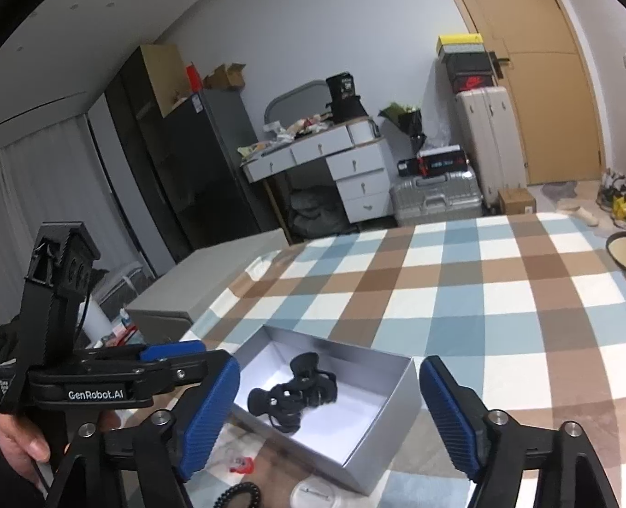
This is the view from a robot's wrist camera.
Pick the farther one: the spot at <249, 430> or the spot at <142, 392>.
the spot at <249, 430>
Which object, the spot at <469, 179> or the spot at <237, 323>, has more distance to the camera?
the spot at <469, 179>
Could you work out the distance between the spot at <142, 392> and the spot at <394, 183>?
about 151 cm
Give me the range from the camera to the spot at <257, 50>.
about 190 cm
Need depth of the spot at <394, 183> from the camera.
about 146 cm
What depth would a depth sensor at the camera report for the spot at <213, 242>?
about 243 cm
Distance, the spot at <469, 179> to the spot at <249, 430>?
about 139 cm
